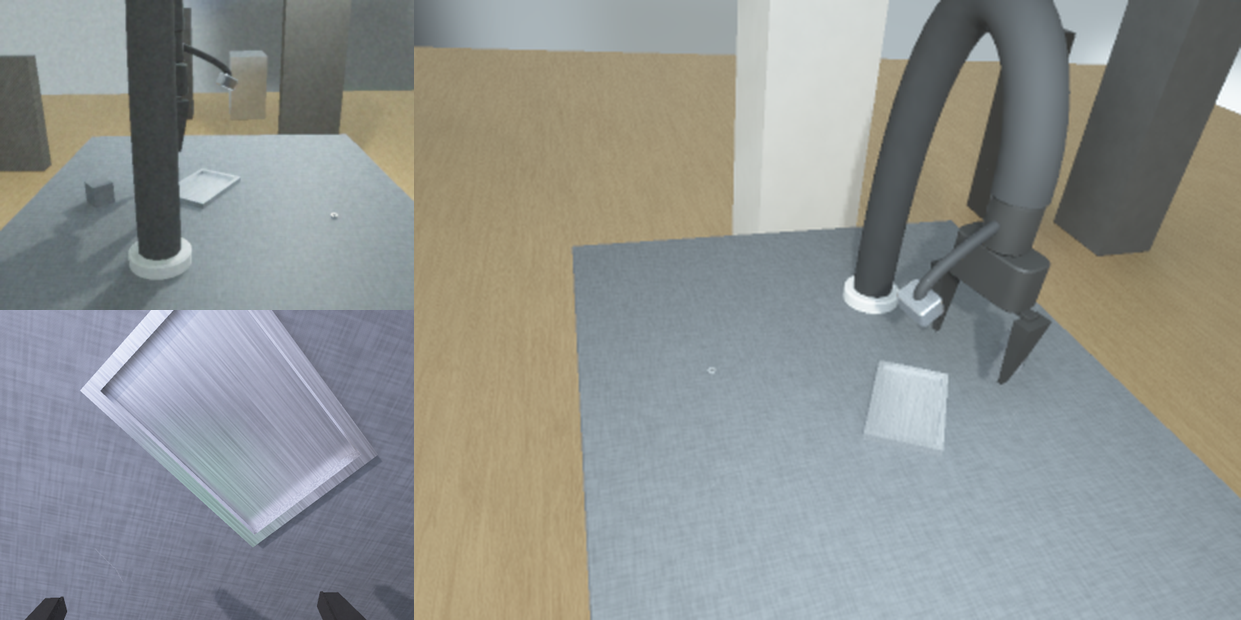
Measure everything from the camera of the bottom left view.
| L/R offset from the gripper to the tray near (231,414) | right: 2.4 centimetres |
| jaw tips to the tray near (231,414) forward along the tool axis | 8.9 centimetres |
